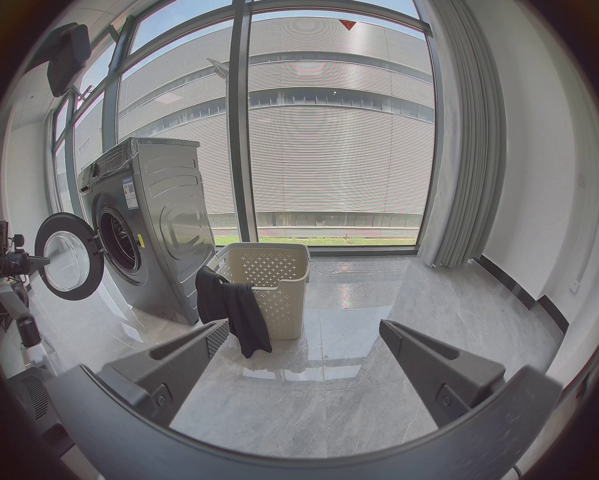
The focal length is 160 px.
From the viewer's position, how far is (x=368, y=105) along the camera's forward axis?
2.858ft

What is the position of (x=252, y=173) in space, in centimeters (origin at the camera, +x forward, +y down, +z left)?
(110.3, -48.2, 34.0)

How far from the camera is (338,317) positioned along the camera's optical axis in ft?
2.431

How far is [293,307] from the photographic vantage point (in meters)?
0.538

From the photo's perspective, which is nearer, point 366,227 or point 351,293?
point 351,293

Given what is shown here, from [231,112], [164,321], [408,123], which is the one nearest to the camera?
[164,321]

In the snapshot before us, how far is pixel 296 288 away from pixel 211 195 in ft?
3.433

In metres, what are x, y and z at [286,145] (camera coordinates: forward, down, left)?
(1.019, -0.651, 0.091)

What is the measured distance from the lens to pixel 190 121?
35.09 inches

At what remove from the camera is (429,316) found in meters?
0.672

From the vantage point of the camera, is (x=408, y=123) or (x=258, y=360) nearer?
(x=258, y=360)

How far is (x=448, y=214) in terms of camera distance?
0.865 m

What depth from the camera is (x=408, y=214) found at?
47.39 inches

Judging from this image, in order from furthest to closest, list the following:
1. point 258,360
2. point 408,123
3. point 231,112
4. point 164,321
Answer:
point 408,123 > point 231,112 > point 164,321 > point 258,360

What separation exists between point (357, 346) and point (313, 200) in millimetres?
962

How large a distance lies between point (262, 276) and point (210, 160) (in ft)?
3.037

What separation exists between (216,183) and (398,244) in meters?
1.600

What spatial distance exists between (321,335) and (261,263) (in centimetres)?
42.9

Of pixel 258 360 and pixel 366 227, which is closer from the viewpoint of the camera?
pixel 258 360

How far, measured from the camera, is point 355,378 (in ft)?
1.525

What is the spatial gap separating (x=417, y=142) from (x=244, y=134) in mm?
1264

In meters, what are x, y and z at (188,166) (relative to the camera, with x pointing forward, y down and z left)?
(0.620, -0.337, 0.510)

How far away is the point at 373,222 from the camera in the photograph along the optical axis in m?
1.243
